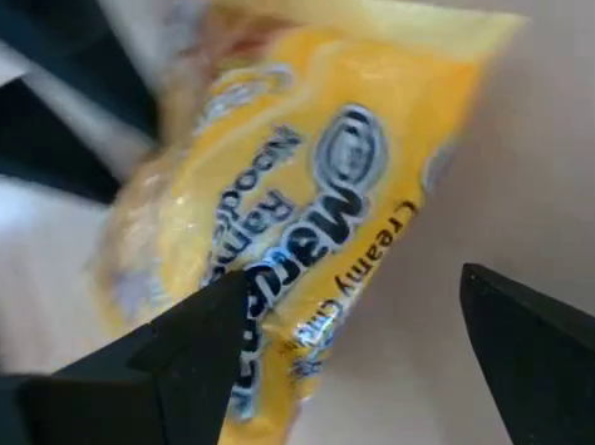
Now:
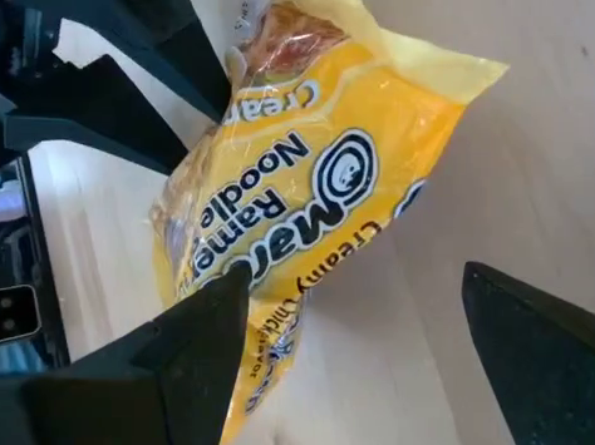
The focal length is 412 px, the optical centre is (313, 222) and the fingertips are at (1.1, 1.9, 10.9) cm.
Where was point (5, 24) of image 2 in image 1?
out of view
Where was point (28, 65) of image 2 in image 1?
out of view
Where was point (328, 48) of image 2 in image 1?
[287, 33]
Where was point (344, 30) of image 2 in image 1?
[297, 19]
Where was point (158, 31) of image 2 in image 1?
[70, 39]
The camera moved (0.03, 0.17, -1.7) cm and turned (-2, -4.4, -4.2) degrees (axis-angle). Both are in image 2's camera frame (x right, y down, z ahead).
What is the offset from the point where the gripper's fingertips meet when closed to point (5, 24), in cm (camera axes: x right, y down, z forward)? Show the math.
Match in image 1: out of view, so can't triangulate
Estimated depth ≈ 15.8 cm
Right of the camera ≈ -12.0 cm
Down from the camera ≈ -7.7 cm
From the fingertips = (right, down, depth) - fingertips = (-12.0, -7.7, 15.8) - (1.1, 1.9, 10.9) = (-13.1, -9.6, 4.9) cm
Between the fingers? no
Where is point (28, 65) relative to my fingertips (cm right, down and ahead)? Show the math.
Match in image 1: out of view, so can't triangulate
Estimated depth ≈ 17.3 cm
Right of the camera ≈ -12.2 cm
Down from the camera ≈ -6.7 cm
From the fingertips = (right, down, depth) - fingertips = (-12.2, -6.7, 17.3) - (1.1, 1.9, 10.9) = (-13.3, -8.6, 6.4) cm
Between the fingers? no
